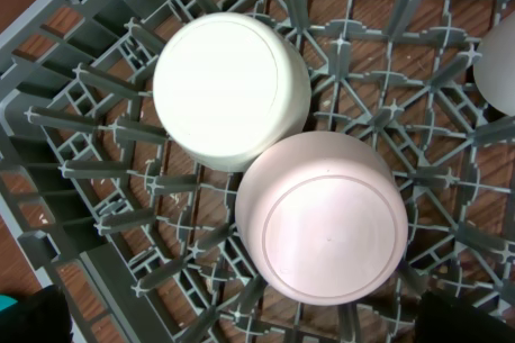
Lateral offset direction of the grey dish rack located at (96, 187) relative to the TCP: left or right? left
Still short of the grey dish rack located at (96, 187) after the jaws advance 50 centimeters straight ahead? Write 1 for yes and 0 for no. 0
